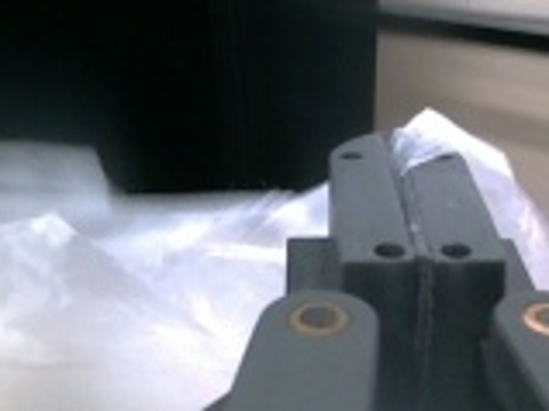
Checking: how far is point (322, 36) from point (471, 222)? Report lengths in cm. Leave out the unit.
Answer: 149.0
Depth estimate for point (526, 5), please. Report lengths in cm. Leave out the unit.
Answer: 142.9
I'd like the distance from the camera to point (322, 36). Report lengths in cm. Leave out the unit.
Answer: 153.6
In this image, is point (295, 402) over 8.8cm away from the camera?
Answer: No
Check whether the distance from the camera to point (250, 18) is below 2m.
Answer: Yes
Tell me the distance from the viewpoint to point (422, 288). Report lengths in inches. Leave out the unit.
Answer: 3.3
